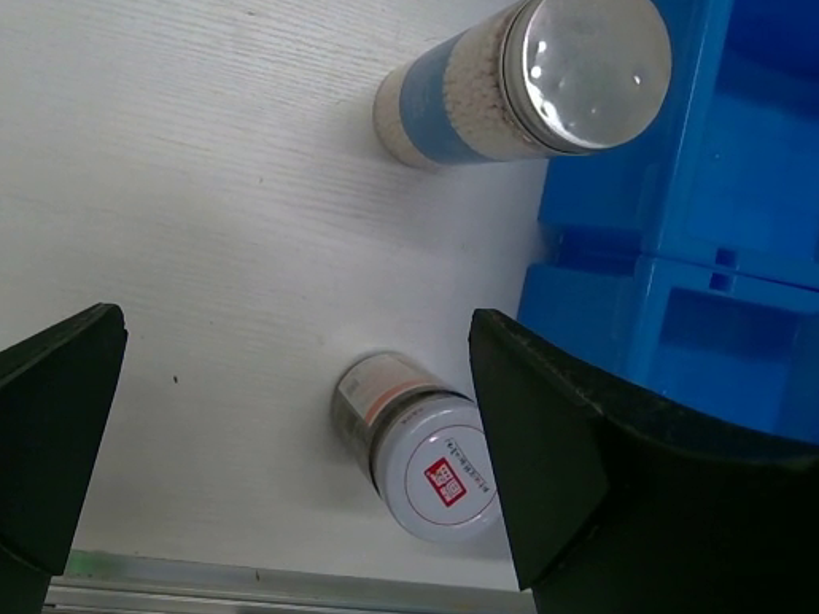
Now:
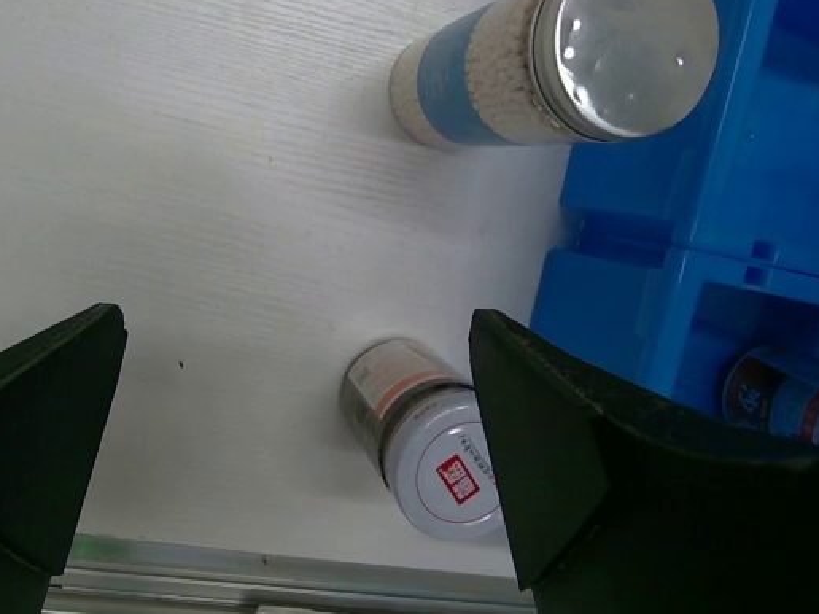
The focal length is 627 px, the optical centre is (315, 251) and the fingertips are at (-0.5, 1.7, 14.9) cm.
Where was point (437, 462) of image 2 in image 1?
[425, 465]
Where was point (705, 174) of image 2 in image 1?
[668, 186]
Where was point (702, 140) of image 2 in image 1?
[665, 156]
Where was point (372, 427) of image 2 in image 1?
[362, 435]
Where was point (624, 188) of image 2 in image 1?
[596, 203]
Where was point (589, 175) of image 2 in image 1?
[564, 192]
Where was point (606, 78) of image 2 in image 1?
[571, 95]
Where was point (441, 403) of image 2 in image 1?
[427, 408]
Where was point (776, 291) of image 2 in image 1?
[741, 297]
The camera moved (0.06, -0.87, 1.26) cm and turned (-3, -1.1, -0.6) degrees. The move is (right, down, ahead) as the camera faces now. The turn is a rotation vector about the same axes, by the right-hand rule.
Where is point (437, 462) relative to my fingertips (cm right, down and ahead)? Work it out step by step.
Same point in image 1: (425, 465)
Lens distortion: small
With the camera's turn undone = (425, 465) rotated by (3, 1.1, 0.6) degrees = (434, 431)
Shift in y = 431 - 462 = -31 px
Pixels from centre = 431 - 251 = 180 px
Depth = (focal length * move down - pixels from centre * move ahead) / shift = (627 * (-0.87) - 180 * 1.26) / (-31) = (-545.49 - 226.8) / (-31) = -772.29 / (-31) = 24.9 cm
Right of the camera = (x - centre x) * depth / focal length = (437 - 315) * 24.9 / 627 = 4.8 cm
Down from the camera = (y - centre y) * depth / focal length = (462 - 251) * 24.9 / 627 = 8.4 cm
Offset = (right, down, depth) - fingertips = (4.8, 8.4, 24.9) - (-0.5, 1.7, 14.9) = (5.3, 6.7, 10.0) cm
Between the fingers? no
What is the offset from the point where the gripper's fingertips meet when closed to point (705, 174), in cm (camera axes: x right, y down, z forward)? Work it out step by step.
Same point in image 1: (668, 186)
Lens distortion: small
With the camera's turn undone = (668, 186) rotated by (3, 1.1, 0.6) degrees = (687, 156)
Shift in x = 687 - 705 = -18 px
Pixels from centre = 687 - 315 = 372 px
Depth = (focal length * move right - pixels from centre * move ahead) / shift = (627 * 0.06 - 372 * 1.26) / (-18) = (37.62 - 468.72) / (-18) = -431.1 / (-18) = 24.0 cm
Right of the camera ~ 15.2 cm
Down from the camera ~ -3.0 cm
Offset = (right, down, depth) - fingertips = (15.2, -3.0, 24.0) - (-0.5, 1.7, 14.9) = (15.7, -4.7, 9.1) cm
Between the fingers? no
